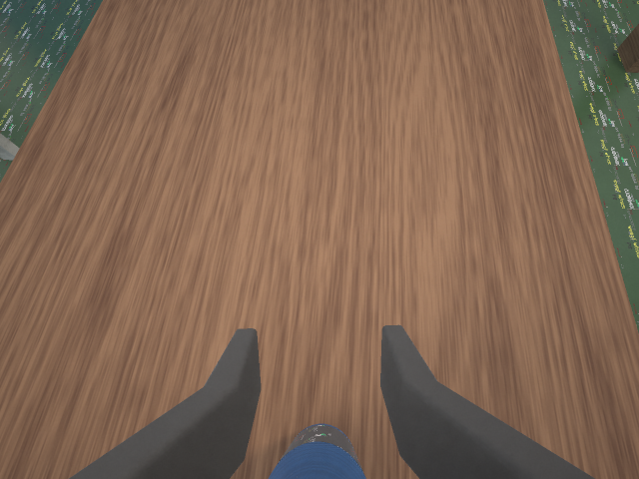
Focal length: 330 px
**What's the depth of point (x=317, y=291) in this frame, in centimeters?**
36.4 cm

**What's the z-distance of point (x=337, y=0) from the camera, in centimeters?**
57.0 cm

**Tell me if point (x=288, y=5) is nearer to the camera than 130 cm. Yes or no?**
yes

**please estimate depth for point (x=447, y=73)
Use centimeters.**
49.3 cm

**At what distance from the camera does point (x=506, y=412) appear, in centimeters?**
31.3 cm

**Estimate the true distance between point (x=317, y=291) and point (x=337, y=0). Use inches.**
20.0 in

